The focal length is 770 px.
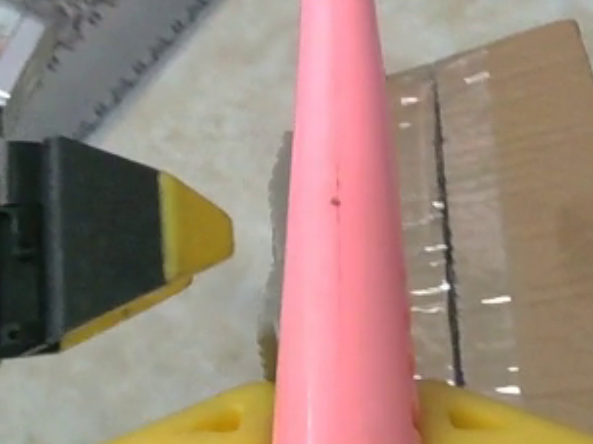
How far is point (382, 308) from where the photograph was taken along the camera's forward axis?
76mm

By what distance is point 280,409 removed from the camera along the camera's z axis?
0.073 meters

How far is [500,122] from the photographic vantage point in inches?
12.46

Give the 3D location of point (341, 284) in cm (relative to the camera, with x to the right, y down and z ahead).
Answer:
(0.4, 0.6, 7.6)

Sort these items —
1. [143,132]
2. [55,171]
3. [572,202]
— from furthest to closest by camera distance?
[143,132] → [572,202] → [55,171]

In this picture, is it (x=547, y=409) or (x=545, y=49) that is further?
(x=545, y=49)

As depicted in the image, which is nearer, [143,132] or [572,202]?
[572,202]

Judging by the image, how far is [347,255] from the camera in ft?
0.256

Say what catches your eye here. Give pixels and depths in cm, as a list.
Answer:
- pink cutter (339, 163): 8.4 cm

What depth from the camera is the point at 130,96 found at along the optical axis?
77.3 cm

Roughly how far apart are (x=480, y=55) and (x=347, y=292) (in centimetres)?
28.6

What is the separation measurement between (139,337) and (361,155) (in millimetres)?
508

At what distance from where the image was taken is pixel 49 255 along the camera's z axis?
233 mm

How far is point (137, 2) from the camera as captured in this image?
2.541 ft

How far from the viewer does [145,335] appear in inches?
22.41

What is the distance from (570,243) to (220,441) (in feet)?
0.741

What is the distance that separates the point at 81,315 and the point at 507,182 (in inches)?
6.58

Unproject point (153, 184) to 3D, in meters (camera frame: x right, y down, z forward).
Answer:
(-0.045, -0.012, 0.249)
